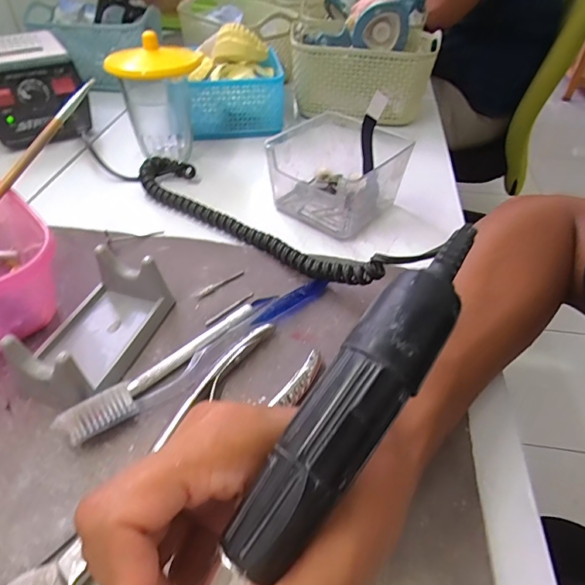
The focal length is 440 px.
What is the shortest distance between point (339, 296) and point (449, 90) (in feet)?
3.34

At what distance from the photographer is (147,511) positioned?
12.2 centimetres

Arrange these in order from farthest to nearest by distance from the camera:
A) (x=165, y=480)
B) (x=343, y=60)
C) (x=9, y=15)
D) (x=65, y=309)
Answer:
1. (x=9, y=15)
2. (x=343, y=60)
3. (x=65, y=309)
4. (x=165, y=480)

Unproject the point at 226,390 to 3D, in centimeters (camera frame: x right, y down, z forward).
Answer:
(-3.9, 5.7, 25.8)

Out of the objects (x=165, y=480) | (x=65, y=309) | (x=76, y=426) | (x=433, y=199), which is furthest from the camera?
(x=433, y=199)

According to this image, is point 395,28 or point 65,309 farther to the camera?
point 395,28

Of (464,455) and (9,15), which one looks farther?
(9,15)

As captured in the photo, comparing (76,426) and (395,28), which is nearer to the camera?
(76,426)

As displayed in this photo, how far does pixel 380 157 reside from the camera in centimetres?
38.9

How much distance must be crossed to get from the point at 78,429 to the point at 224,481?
0.13 meters

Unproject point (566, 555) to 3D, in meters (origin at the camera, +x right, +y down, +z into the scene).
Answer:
(0.345, 0.331, 0.554)

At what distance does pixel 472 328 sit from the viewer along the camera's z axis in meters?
0.23

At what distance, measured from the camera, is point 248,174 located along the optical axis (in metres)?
0.45

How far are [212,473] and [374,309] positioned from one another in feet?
0.24

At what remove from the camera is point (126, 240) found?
1.167ft

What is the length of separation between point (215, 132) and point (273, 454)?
1.429 feet

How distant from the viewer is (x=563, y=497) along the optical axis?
3.368 ft

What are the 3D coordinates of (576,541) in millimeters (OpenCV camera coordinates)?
(361, 316, 559)

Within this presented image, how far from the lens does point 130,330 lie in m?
0.29

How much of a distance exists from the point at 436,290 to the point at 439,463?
0.415 feet

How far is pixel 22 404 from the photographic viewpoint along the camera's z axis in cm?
25.1

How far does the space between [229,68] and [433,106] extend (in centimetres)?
26.0

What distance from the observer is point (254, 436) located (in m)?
0.14
